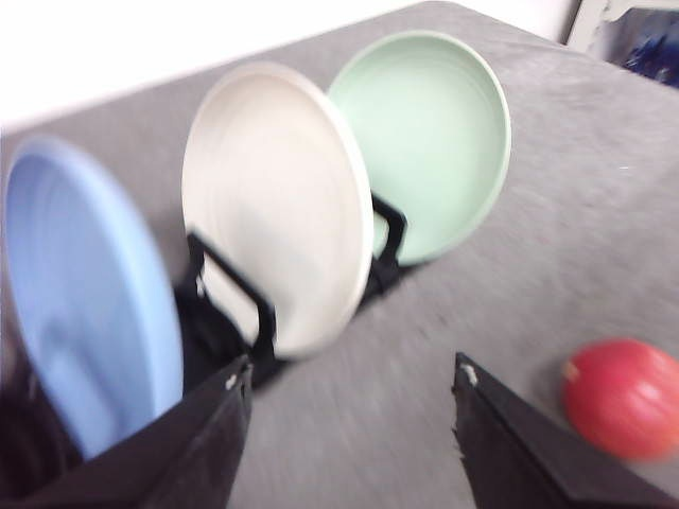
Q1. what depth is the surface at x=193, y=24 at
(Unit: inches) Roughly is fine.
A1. Roughly 26 in from the viewpoint.

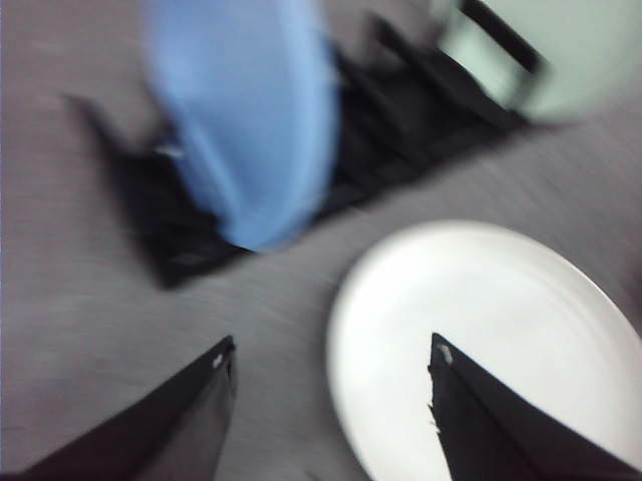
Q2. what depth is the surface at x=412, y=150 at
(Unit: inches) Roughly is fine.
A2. Roughly 15 in from the viewpoint.

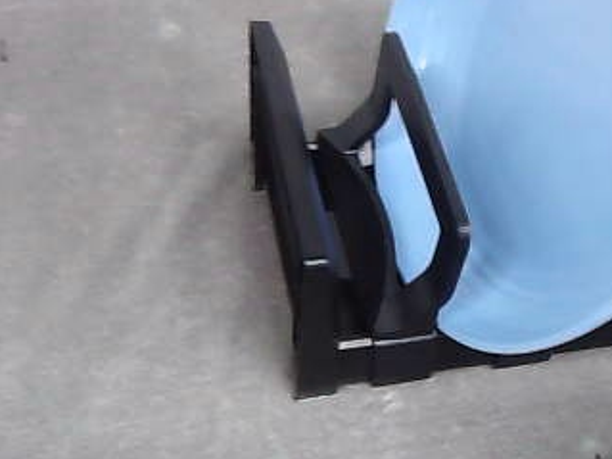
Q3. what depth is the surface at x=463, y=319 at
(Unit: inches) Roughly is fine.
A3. Roughly 12 in from the viewpoint.

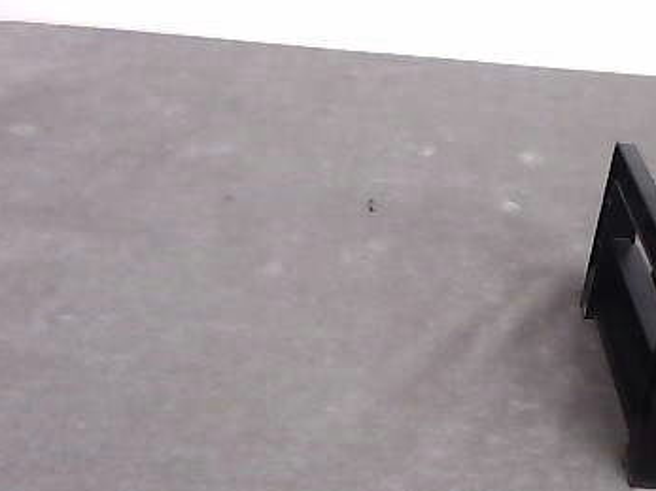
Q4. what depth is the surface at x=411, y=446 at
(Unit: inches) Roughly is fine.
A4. Roughly 12 in from the viewpoint.

